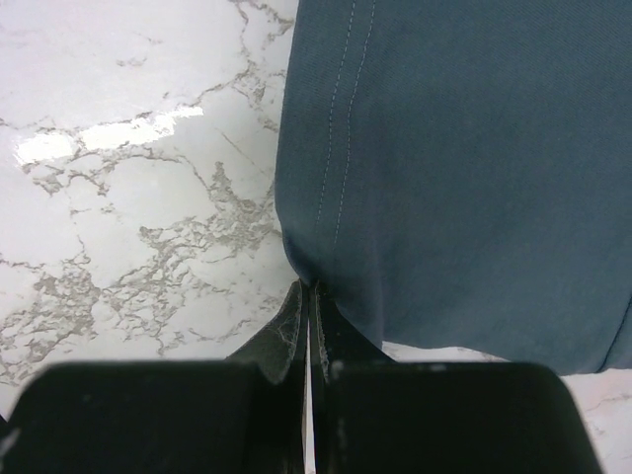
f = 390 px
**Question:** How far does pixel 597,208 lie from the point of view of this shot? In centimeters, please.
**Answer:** About 15.4 centimetres

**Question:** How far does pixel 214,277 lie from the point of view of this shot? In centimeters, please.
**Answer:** About 14.4 centimetres

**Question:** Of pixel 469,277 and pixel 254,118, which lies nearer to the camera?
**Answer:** Pixel 254,118

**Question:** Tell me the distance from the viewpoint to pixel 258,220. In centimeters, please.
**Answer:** About 13.6 centimetres

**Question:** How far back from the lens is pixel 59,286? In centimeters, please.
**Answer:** About 13.5 centimetres

